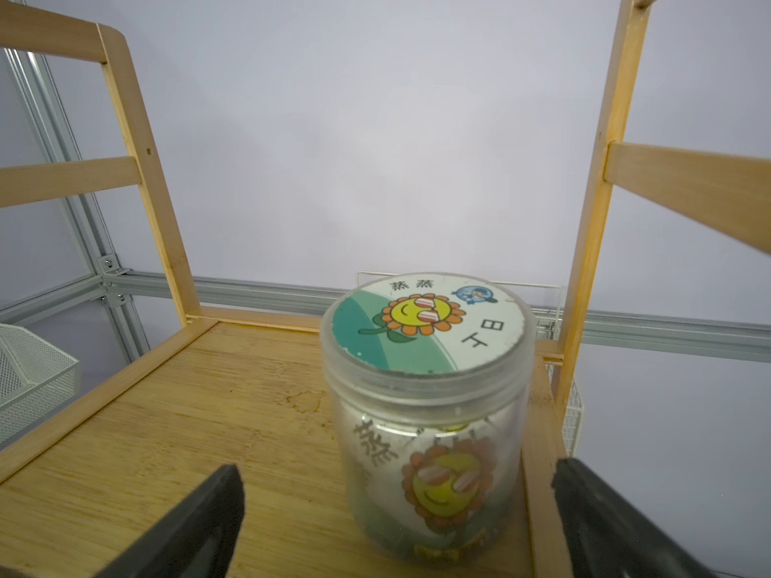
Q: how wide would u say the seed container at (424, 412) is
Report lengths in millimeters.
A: 67
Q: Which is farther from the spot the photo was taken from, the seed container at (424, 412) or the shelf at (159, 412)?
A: shelf
